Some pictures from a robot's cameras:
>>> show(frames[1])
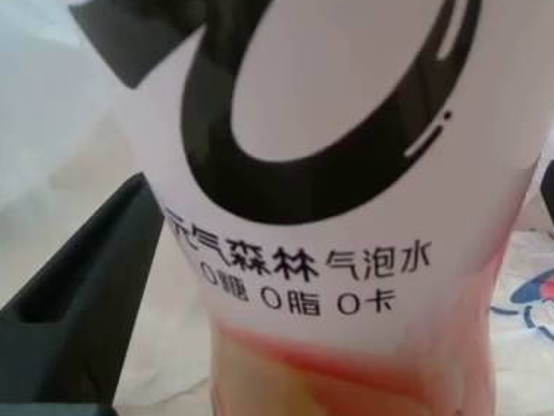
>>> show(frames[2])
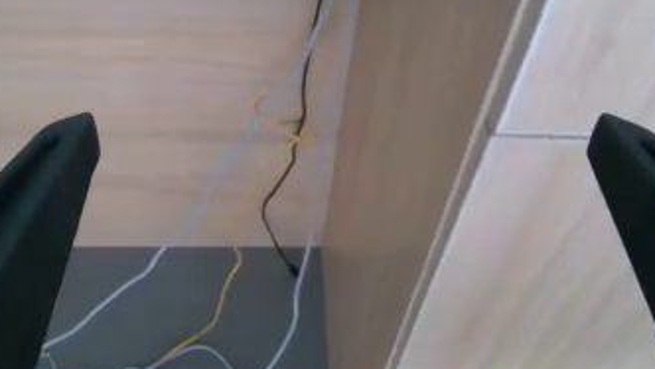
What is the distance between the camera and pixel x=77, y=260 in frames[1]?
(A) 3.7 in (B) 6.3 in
(A) 3.7 in
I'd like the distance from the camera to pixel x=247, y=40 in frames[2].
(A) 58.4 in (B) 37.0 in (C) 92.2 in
(B) 37.0 in
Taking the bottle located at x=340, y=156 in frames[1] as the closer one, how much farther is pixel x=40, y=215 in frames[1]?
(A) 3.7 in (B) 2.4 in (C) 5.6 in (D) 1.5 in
(A) 3.7 in
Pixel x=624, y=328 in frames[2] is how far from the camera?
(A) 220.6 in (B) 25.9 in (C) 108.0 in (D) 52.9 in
(B) 25.9 in
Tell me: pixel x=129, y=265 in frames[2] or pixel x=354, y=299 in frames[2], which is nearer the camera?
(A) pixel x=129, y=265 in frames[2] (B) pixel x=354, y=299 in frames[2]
(B) pixel x=354, y=299 in frames[2]
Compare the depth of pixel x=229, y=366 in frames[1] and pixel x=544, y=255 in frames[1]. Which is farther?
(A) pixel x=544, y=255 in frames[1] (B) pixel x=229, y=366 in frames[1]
(A) pixel x=544, y=255 in frames[1]
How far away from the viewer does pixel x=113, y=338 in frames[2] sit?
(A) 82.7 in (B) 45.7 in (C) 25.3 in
(B) 45.7 in
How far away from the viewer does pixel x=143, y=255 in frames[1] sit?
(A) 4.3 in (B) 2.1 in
(A) 4.3 in
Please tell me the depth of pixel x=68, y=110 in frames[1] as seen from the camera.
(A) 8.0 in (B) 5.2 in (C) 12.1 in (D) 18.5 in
(B) 5.2 in
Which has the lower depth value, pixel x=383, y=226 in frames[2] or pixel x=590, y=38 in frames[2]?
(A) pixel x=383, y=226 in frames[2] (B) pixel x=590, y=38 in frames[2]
(B) pixel x=590, y=38 in frames[2]
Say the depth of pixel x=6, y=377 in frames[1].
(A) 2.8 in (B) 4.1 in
(A) 2.8 in
